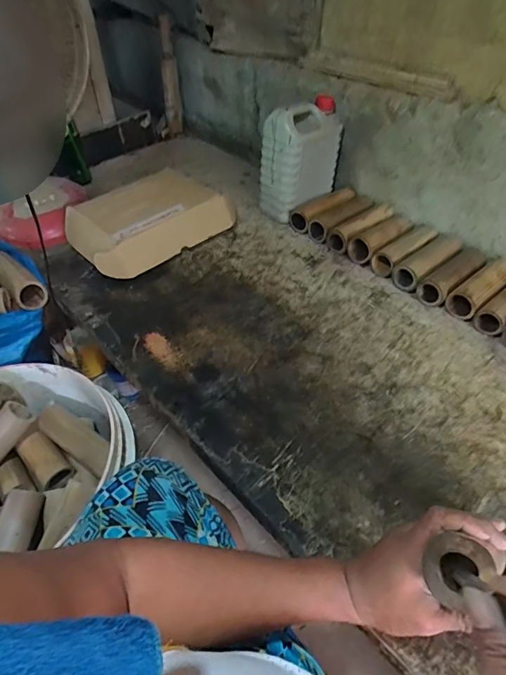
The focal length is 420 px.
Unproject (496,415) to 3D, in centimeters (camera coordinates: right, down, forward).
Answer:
(36.2, 11.5, 62.3)

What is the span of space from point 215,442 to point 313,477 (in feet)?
0.462

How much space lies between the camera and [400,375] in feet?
2.207

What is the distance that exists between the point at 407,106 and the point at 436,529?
0.816m

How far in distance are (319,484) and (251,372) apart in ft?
0.681

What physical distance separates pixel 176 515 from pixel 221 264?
0.532 metres

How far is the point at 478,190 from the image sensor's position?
2.695ft

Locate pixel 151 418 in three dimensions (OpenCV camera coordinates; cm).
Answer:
(-29.8, 23.8, 123.0)

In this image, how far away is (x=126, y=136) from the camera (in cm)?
123.6

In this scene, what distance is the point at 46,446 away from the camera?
739 millimetres

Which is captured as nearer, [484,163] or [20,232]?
[484,163]

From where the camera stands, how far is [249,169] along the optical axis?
121.9 centimetres

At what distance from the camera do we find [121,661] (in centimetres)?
20.7

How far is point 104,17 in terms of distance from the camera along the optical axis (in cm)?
132.5

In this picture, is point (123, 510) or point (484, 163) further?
point (484, 163)

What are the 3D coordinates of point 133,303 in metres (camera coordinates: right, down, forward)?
(-0.228, -0.065, 0.800)

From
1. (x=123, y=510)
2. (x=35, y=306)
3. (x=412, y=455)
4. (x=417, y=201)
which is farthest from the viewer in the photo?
(x=417, y=201)

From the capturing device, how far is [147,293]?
81.5 cm

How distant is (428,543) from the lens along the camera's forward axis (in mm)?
352

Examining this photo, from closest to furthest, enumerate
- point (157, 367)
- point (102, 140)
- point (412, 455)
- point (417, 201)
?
point (412, 455), point (157, 367), point (417, 201), point (102, 140)

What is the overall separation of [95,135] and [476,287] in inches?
40.44

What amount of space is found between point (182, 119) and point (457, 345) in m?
1.108

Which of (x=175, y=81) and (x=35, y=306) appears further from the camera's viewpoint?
(x=175, y=81)
